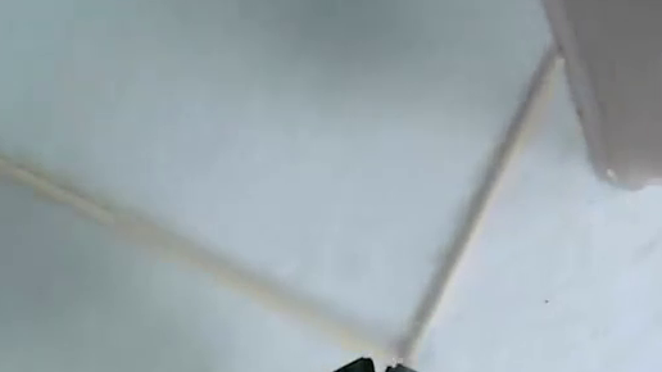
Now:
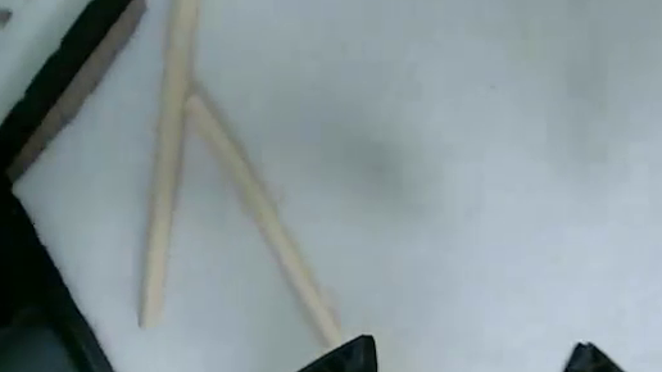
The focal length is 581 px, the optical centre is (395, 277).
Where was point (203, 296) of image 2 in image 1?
out of view
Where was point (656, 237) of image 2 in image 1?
[297, 102]
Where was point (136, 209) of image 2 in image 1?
out of view
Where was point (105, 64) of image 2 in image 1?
out of view
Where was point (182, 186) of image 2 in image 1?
out of view
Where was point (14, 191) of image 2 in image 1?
out of view
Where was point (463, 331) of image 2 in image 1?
[183, 225]
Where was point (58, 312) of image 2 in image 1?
out of view
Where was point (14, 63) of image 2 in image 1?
out of view
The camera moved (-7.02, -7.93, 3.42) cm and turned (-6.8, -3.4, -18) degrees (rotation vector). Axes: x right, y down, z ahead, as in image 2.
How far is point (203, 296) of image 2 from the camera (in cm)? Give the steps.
Same point in image 1: out of view, so can't triangulate
Depth by eye ≈ 16.7 cm
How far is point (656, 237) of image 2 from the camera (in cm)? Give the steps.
Same point in image 1: (297, 102)
Lens distortion: small
With the camera's turn undone = (297, 102) rotated by (6.8, 3.4, 18) degrees = (400, 8)
Parallax in x = 400 - 656 = -256 px
Pixels from centre = 400 - 395 = 5 px
Depth = (focal length · move right - pixels from centre · move ahead) / parallax = (581 · (-7.02) - 5 · 3.42) / (-256) = (-4078.62 - 17.1) / (-256) = -4095.72 / (-256) = 16.0 cm
